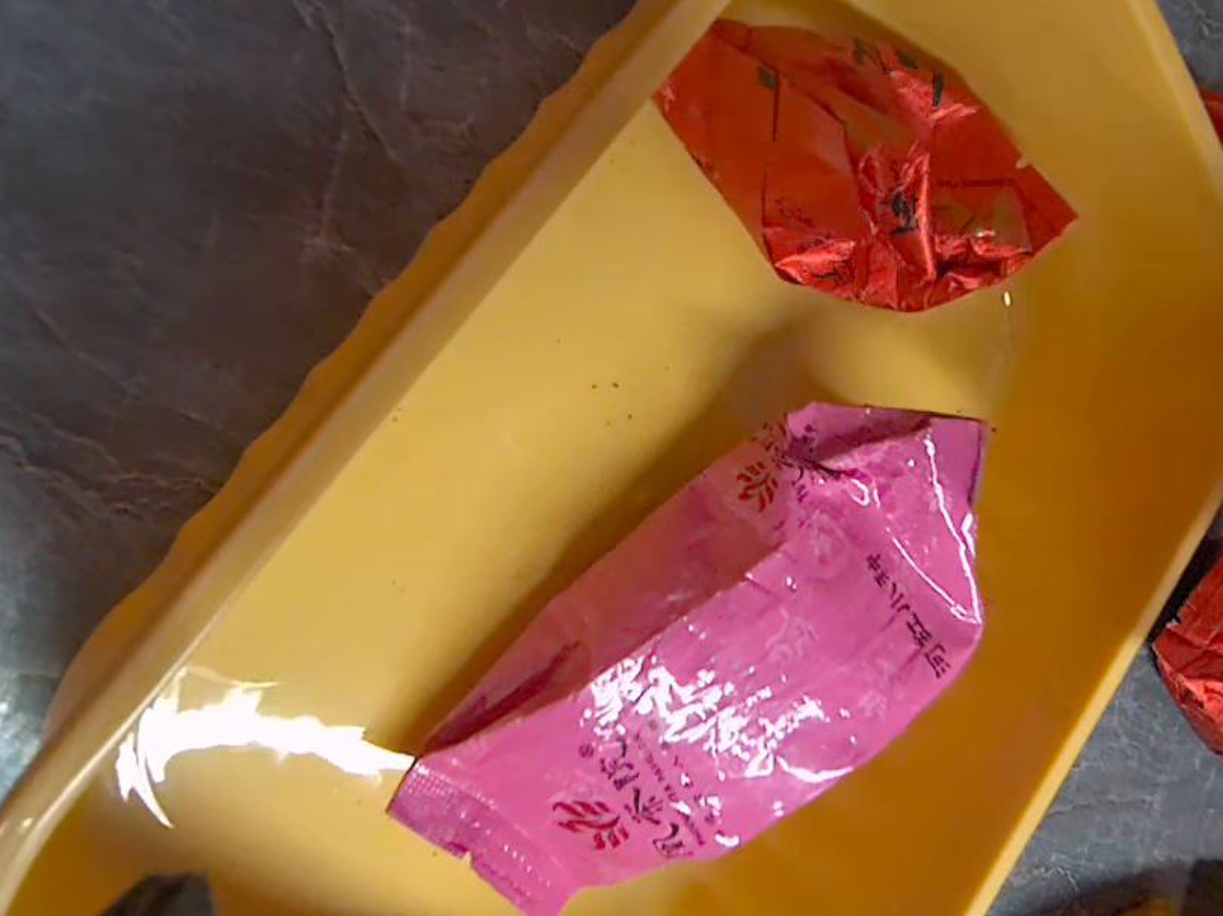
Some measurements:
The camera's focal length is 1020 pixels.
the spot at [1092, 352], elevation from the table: 30 mm
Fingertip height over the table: 120 mm
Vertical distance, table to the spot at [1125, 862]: 0 mm
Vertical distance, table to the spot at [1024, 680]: 51 mm
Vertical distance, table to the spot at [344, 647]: 0 mm
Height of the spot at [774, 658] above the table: 45 mm
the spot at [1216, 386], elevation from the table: 61 mm
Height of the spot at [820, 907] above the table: 39 mm
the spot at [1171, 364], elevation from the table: 50 mm
